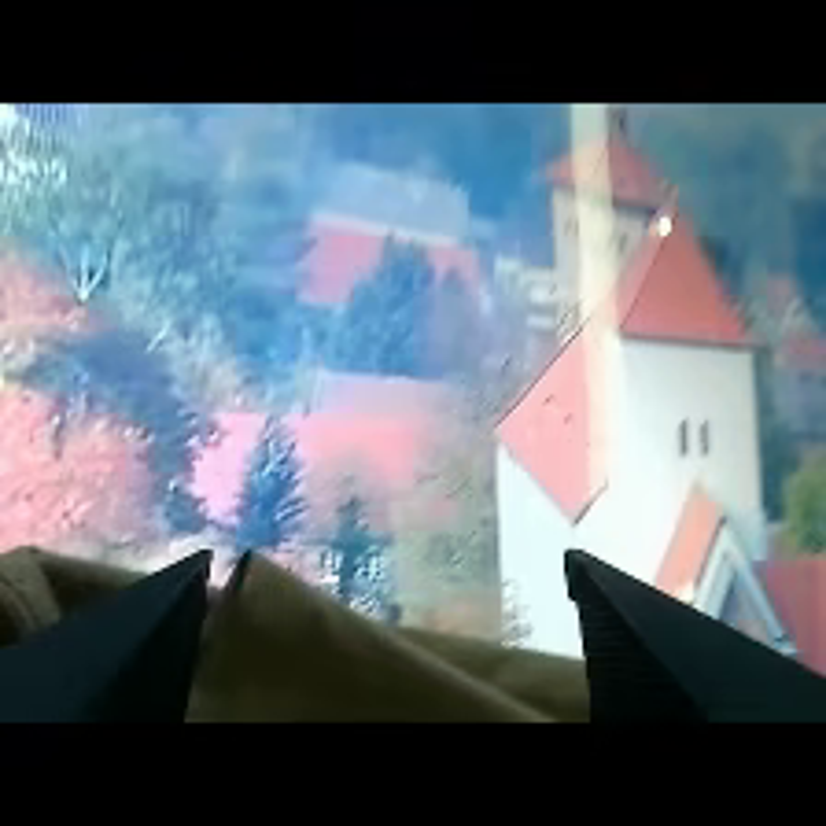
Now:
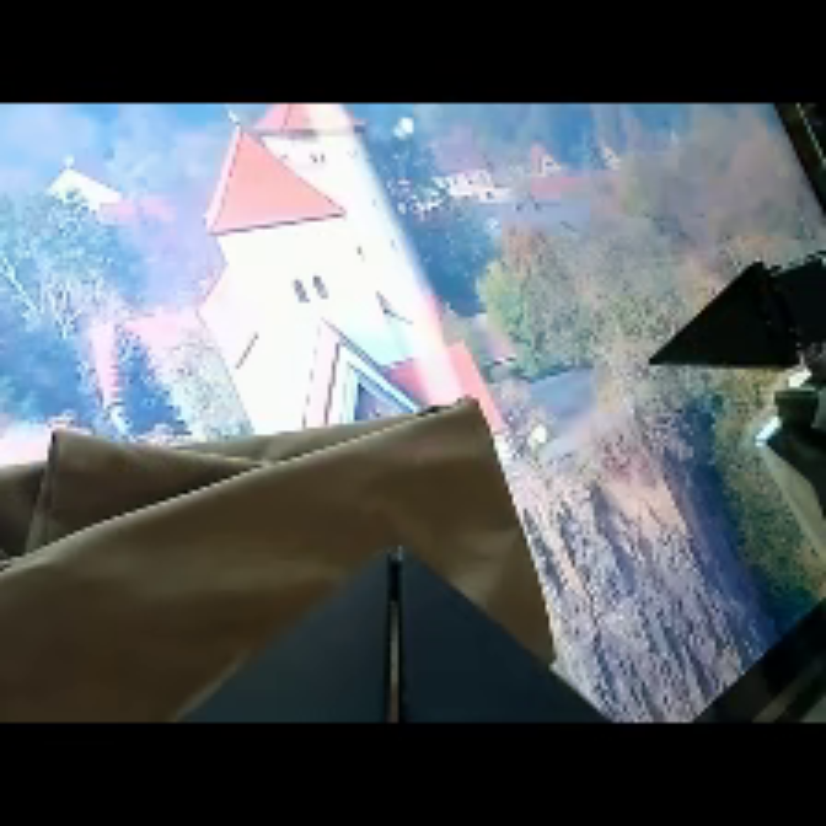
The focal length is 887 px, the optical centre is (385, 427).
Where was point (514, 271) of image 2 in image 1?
out of view
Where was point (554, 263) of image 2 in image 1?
out of view
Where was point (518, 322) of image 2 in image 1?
out of view
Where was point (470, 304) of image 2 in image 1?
out of view
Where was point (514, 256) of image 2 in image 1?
out of view
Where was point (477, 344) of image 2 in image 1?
out of view
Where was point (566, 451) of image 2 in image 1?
out of view
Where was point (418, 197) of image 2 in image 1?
out of view
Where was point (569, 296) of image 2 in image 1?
out of view
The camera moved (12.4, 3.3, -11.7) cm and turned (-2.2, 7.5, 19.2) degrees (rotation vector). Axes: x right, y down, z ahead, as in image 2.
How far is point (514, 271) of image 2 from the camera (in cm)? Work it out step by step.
Same point in image 1: out of view, so can't triangulate
Estimated depth ≈ 62.5 cm
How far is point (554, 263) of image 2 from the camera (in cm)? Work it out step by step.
Same point in image 1: out of view, so can't triangulate
Estimated depth ≈ 65.1 cm
